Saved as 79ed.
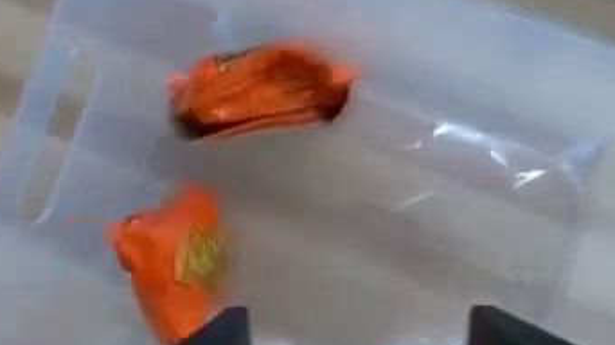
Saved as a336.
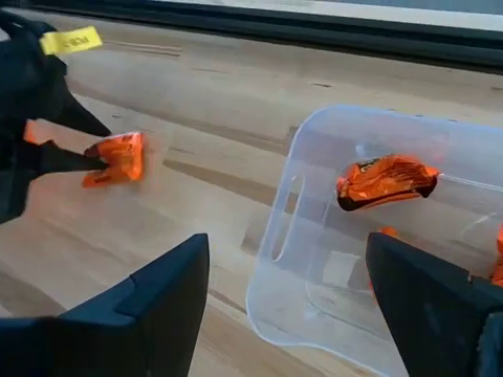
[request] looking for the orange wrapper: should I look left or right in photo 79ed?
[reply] left
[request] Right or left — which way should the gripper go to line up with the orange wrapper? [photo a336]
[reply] right
